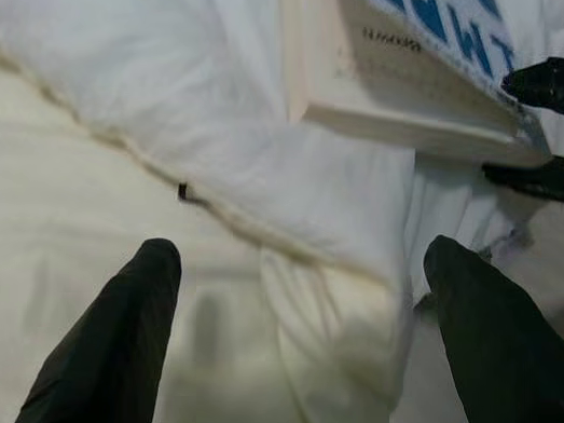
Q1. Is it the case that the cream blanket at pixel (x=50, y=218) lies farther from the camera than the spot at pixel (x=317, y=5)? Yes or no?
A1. No.

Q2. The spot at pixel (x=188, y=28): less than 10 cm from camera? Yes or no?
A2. No.

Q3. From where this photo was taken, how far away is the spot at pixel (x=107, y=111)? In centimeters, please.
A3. 17.1 cm.

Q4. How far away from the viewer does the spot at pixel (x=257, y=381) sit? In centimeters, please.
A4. 15.4 cm.

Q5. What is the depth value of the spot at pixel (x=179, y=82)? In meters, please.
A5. 0.176 m.

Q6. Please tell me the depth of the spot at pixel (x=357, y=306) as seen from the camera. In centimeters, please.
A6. 15.8 cm.

